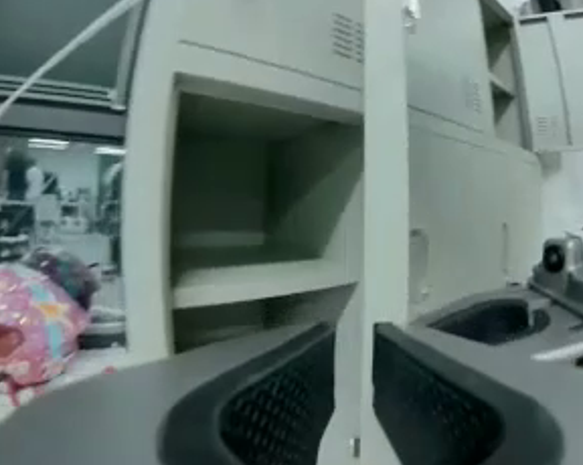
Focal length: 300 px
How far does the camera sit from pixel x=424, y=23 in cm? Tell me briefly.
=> The camera sees pixel x=424, y=23 at a depth of 38.8 centimetres.
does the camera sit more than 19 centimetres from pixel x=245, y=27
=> Yes
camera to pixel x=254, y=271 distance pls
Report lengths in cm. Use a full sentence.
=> As far as I can tell, pixel x=254, y=271 is 37.9 centimetres from the camera.
